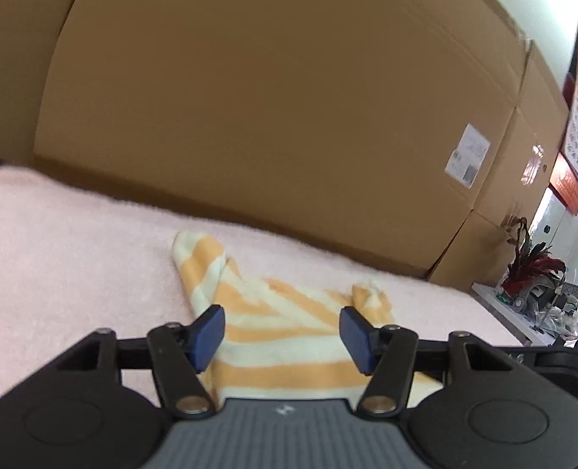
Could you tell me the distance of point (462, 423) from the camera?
0.164 feet

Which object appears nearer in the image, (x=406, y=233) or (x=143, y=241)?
(x=143, y=241)

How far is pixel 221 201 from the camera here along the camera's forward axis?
388 mm

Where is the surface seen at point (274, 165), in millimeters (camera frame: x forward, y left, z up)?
(381, 17, 84)

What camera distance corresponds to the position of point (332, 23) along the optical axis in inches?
12.18

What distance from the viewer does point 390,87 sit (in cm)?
36.4

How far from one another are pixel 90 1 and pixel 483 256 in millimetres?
786

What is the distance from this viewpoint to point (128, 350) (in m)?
0.080

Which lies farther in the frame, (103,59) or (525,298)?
(525,298)

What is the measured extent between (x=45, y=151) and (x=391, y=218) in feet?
1.592

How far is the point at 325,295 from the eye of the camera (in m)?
0.314

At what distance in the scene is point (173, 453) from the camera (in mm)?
45

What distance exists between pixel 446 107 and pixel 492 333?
1.141 feet

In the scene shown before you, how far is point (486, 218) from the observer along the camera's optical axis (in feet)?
1.750

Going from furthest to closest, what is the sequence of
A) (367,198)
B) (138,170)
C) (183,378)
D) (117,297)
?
(367,198), (138,170), (117,297), (183,378)

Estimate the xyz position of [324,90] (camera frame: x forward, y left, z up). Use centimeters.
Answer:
(34.8, -4.2, 17.0)

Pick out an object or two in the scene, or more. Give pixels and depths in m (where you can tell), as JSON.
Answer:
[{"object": "orange-and-cream striped garment", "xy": [277, 326]}, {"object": "pink fleecy blanket", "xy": [44, 270], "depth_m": 0.176}, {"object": "red plant", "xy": [534, 266], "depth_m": 0.526}]

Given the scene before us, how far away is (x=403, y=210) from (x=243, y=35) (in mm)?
334
